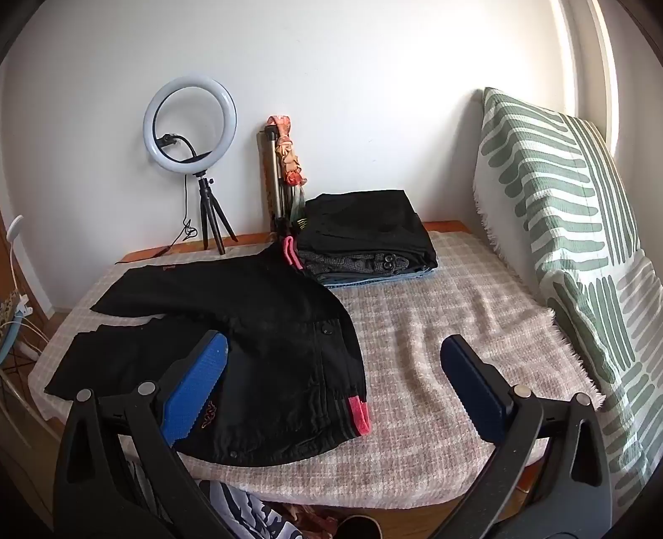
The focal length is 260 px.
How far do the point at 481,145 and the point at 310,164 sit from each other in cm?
45.1

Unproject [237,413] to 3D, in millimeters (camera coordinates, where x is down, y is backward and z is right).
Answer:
(176, -262, -113)

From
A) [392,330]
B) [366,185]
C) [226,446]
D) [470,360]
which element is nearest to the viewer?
[470,360]

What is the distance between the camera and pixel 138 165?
1.913 feet

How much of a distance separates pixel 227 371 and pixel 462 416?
1.011 ft

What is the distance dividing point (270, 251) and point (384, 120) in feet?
1.403

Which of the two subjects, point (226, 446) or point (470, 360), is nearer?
point (470, 360)

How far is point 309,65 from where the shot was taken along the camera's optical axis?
1.573 feet

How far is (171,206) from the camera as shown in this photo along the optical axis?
66.7 cm

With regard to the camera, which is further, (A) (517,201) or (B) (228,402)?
(A) (517,201)

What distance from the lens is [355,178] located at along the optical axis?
650 millimetres

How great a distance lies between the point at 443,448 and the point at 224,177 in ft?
2.436

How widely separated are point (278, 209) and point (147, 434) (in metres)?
0.604

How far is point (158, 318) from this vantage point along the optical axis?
16.56 inches

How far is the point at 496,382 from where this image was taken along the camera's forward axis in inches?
2.64

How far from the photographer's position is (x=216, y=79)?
476mm

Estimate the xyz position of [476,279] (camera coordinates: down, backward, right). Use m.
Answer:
(0.021, -0.462, 0.293)

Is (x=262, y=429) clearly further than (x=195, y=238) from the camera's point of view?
No

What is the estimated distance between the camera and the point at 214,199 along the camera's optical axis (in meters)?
0.601

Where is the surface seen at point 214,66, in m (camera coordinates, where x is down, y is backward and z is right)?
(-0.514, -0.454, -0.299)

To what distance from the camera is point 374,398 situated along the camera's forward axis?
288mm

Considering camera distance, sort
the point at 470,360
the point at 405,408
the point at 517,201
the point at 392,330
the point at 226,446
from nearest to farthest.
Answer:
the point at 470,360 → the point at 226,446 → the point at 405,408 → the point at 392,330 → the point at 517,201

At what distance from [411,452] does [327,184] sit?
61.8cm
